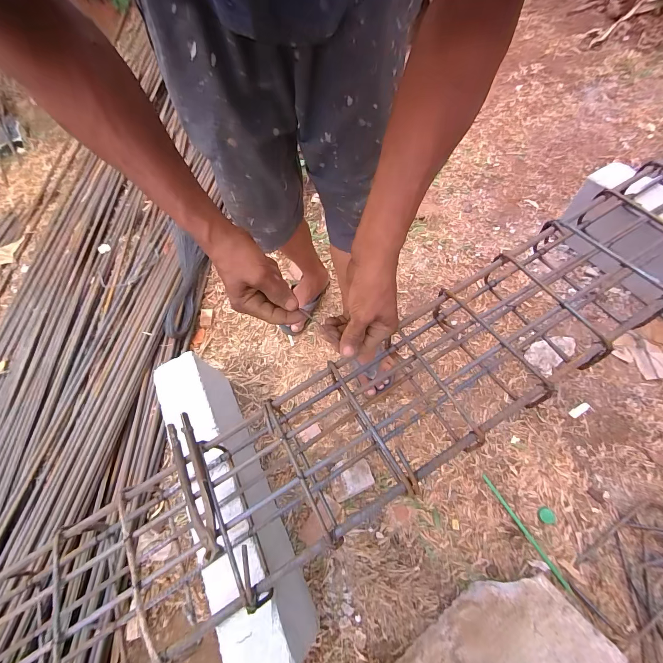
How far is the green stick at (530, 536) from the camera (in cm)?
65.3
